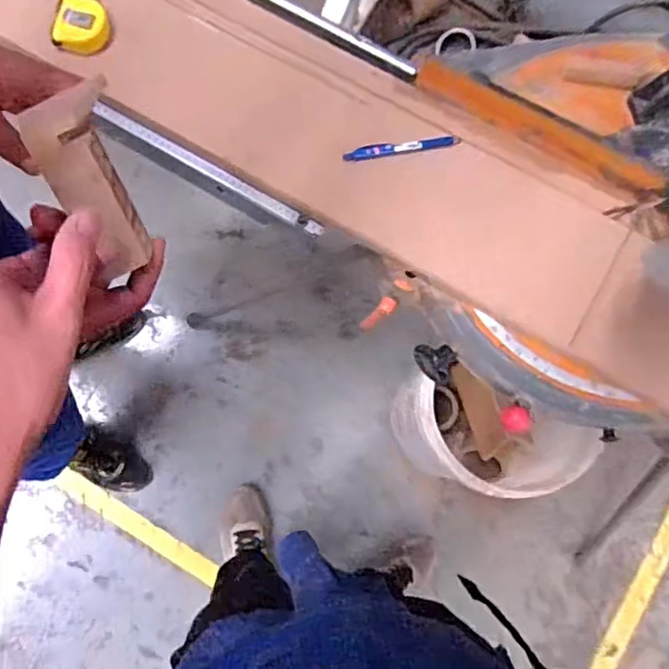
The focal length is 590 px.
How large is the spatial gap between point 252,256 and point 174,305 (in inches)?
8.60

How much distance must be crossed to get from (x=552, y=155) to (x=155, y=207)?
0.868 meters

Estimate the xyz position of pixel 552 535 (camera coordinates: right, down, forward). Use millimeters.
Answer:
(466, 452, 1397)

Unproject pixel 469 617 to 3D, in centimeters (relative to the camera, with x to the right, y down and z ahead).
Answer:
(27.8, 61.5, 131.7)

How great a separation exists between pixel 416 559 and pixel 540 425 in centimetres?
37.9

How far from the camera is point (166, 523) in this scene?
1.285 metres

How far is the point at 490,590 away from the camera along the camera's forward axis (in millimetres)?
1350

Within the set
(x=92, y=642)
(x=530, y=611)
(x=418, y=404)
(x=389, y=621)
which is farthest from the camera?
(x=530, y=611)

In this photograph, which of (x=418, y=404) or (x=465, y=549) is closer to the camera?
(x=418, y=404)

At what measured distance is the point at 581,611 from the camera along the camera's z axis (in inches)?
54.28

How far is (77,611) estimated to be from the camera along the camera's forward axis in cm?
120.9

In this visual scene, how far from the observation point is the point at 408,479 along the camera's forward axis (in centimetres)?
139.7

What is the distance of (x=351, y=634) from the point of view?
332 mm

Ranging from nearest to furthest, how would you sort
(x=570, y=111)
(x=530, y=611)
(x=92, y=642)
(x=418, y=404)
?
(x=570, y=111) < (x=418, y=404) < (x=92, y=642) < (x=530, y=611)

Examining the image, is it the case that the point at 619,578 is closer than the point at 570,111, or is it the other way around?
the point at 570,111

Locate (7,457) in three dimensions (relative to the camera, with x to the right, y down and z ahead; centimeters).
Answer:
(-14.6, 5.5, 23.9)

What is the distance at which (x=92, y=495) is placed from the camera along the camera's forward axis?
1.263 meters

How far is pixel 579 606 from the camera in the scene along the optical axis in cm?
138.1

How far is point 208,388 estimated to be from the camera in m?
1.371

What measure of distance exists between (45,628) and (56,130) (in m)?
1.262

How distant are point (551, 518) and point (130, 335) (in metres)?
1.039

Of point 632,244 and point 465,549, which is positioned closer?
point 632,244

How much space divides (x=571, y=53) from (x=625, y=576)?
3.659 feet
